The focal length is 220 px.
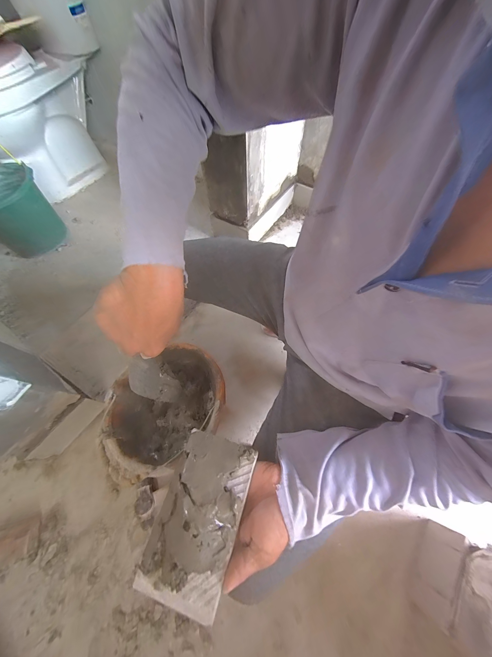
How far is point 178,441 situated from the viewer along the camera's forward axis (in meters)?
0.485

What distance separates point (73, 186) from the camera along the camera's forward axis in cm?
103.0

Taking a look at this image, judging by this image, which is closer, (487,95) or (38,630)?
(487,95)

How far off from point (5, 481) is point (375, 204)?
2.956ft

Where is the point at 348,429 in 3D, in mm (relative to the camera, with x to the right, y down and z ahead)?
(144, 142, 312)

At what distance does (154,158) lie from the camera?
0.212 m

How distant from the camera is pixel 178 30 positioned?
0.182 meters

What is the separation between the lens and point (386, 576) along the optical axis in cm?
45.9

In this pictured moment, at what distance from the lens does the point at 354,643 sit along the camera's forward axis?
0.410 metres

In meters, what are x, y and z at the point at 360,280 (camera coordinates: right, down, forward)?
(0.113, -0.047, 0.218)

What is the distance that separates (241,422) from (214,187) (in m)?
0.738

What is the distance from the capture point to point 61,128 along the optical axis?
3.053ft

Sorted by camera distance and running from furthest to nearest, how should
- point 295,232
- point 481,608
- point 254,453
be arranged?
point 295,232, point 481,608, point 254,453

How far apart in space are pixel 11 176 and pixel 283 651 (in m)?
1.504

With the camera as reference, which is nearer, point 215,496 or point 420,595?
point 215,496

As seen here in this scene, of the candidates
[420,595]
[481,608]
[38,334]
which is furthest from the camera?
[38,334]

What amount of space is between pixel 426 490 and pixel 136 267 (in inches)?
15.09

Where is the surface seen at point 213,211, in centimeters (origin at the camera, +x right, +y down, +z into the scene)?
(-11.9, -43.0, 81.4)

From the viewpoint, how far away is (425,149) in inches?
5.38

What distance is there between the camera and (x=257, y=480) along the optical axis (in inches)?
11.04

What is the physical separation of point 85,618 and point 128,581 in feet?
0.294

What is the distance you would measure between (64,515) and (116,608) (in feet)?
0.708

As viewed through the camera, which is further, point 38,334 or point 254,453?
point 38,334
